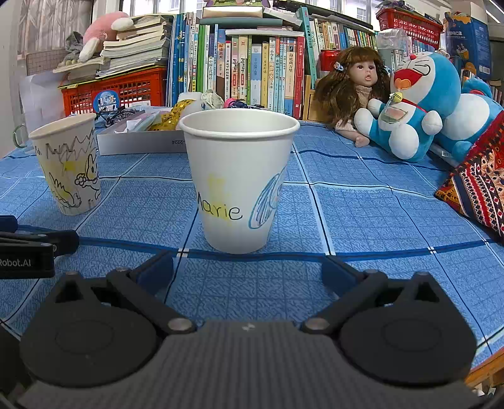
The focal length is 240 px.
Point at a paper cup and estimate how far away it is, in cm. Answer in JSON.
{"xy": [238, 151], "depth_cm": 11.7}
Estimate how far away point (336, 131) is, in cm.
48.0
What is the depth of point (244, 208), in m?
0.141
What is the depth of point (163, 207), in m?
0.208
